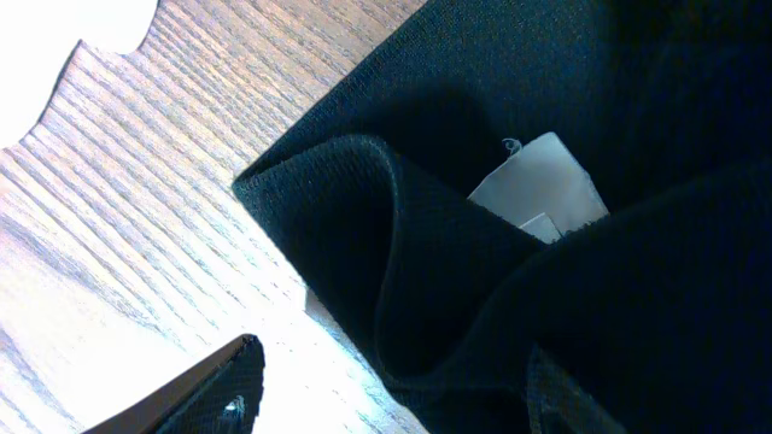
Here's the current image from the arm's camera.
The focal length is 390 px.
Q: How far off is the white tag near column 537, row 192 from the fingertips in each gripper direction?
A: right by 3.5 centimeters, up by 3.7 centimeters, forward by 1.4 centimeters
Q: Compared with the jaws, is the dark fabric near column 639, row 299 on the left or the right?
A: right
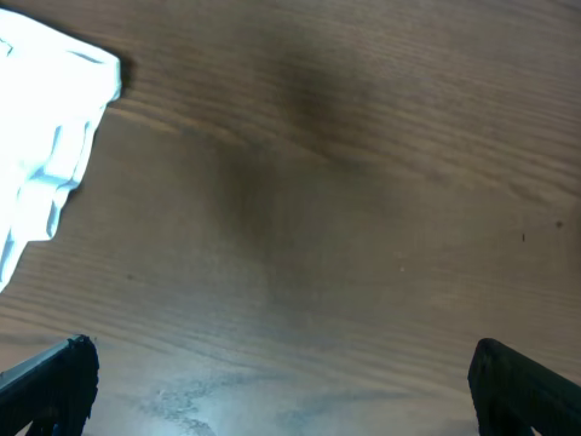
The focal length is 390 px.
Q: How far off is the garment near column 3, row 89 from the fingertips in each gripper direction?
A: left by 21.0 centimeters, up by 3.0 centimeters, forward by 23.8 centimeters
